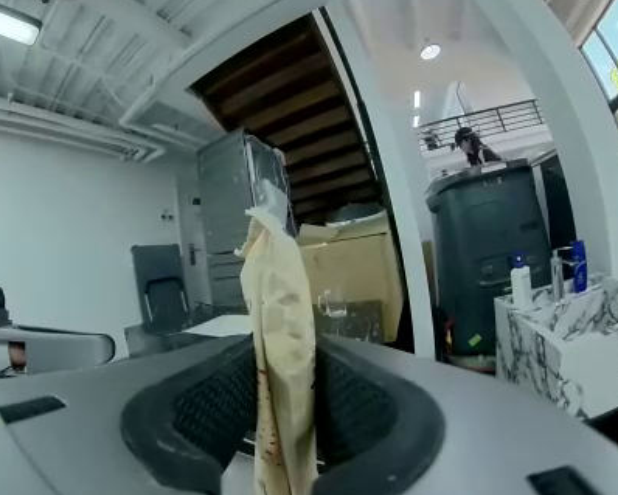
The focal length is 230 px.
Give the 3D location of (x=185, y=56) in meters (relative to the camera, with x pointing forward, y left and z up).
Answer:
(1.286, 0.917, 1.438)

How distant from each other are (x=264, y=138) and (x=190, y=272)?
83.19 inches

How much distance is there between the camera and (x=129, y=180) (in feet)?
7.728

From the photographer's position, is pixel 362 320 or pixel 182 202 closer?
pixel 362 320

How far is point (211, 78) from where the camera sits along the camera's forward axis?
173.2 cm

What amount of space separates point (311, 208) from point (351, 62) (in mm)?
2266

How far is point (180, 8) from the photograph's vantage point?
102.6 centimetres

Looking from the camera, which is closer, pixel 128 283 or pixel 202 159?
pixel 202 159

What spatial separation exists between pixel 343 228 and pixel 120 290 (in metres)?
2.449

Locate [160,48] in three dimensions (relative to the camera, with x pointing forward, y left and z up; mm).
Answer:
(1310, 1211, 1636)

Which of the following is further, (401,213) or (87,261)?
(87,261)

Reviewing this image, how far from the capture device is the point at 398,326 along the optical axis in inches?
38.48

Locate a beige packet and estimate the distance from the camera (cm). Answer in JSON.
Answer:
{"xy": [281, 280], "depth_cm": 8.8}

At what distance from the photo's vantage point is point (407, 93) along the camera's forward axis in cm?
471.0

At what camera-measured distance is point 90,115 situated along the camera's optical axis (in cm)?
173.7

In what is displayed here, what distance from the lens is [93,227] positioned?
193.0cm

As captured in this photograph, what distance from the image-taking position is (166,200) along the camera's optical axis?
111.67 inches

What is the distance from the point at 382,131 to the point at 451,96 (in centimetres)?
586.5
